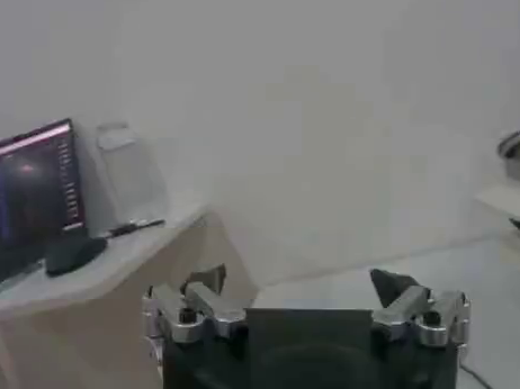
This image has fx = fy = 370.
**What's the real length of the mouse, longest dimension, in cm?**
~9.6 cm

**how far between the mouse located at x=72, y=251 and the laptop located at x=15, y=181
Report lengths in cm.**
~42.0 cm

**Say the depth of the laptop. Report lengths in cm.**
~82.4 cm

